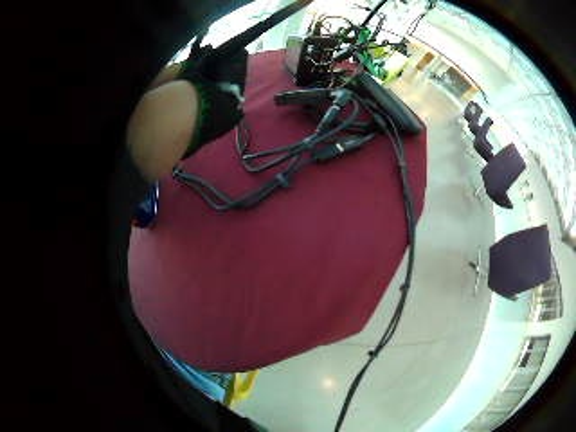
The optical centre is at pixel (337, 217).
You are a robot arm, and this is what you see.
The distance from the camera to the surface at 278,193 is 14cm.
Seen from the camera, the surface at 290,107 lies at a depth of 16cm.
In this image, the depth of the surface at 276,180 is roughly 13cm.
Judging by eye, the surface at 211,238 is 11cm from the camera.
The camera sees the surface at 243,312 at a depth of 10cm.
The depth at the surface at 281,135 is 15cm.
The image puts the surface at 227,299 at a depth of 10cm.
